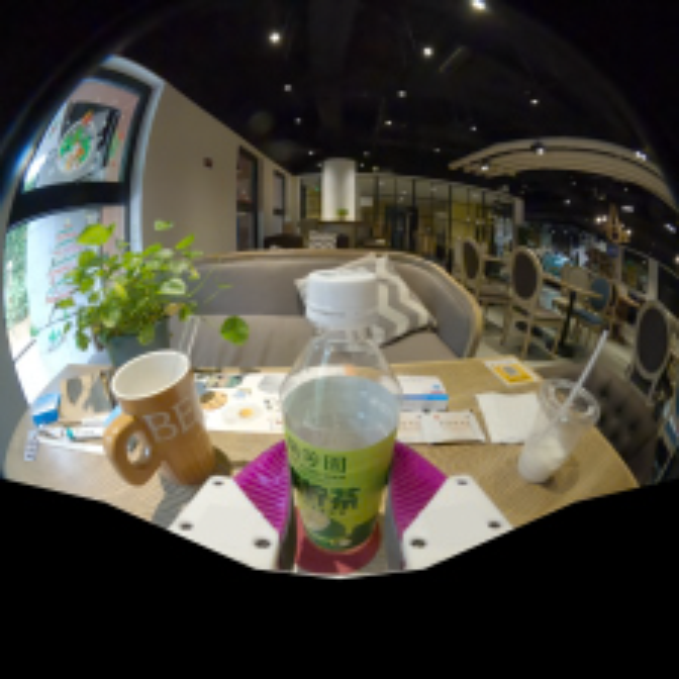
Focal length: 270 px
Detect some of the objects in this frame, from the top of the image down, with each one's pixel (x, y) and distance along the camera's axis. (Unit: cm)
- white cylindrical lamp: [337, 177]; 438.3 cm
- wooden chair: [525, 274]; 181.8 cm
- gray sofa: [259, 286]; 130.4 cm
- wooden chair: [486, 292]; 257.9 cm
- gray zigzag pillow: [401, 313]; 111.2 cm
- yellow card: [510, 371]; 46.7 cm
- brown ceramic mug: [156, 392]; 17.0 cm
- white paper menu: [231, 401]; 36.7 cm
- white napkin: [507, 416]; 33.6 cm

